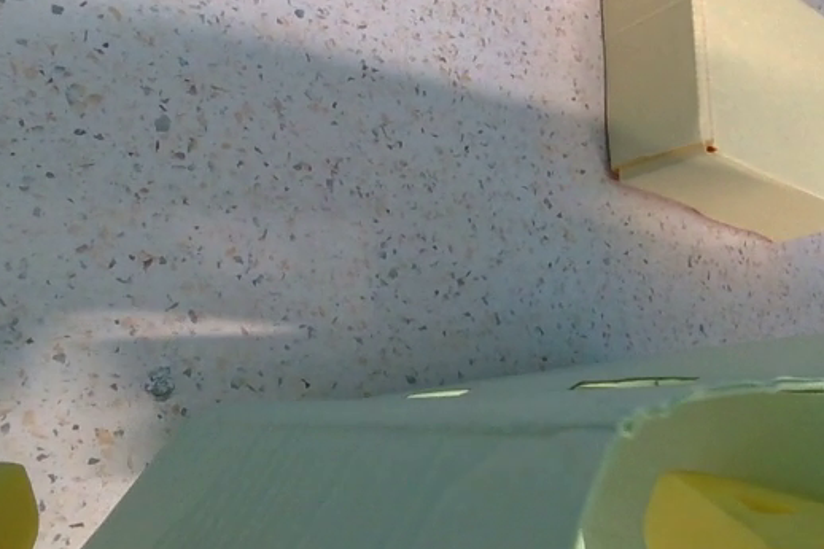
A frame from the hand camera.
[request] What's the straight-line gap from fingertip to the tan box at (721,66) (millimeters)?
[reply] Approx. 250 millimetres.
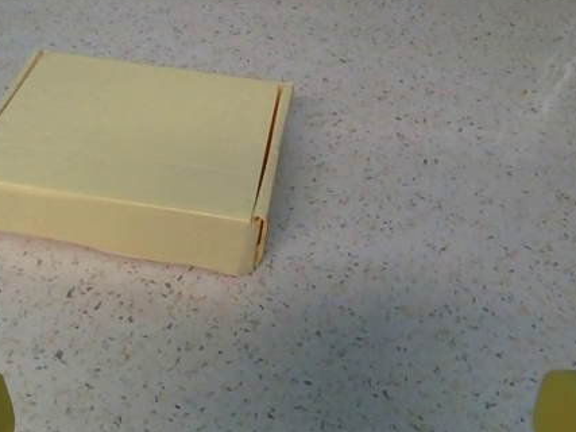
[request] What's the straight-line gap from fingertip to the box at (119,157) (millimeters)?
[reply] Approx. 188 millimetres.
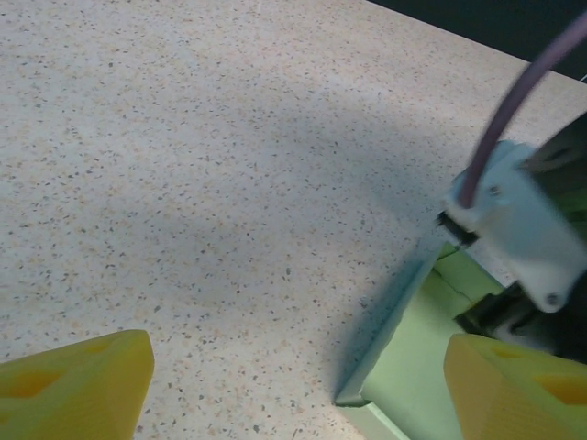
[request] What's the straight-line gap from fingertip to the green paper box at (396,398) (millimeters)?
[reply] Approx. 197 millimetres.
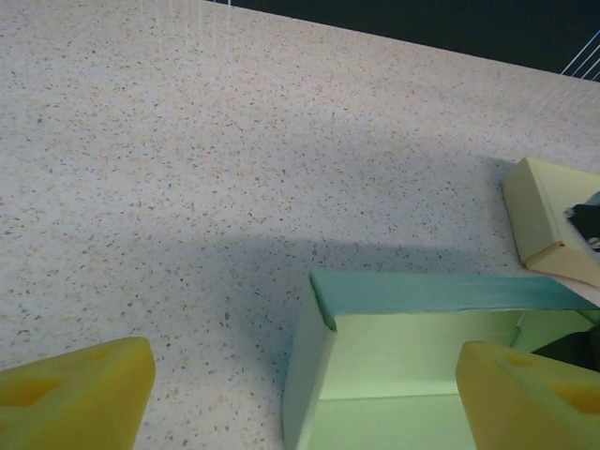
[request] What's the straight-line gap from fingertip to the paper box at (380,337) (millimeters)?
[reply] Approx. 136 millimetres.
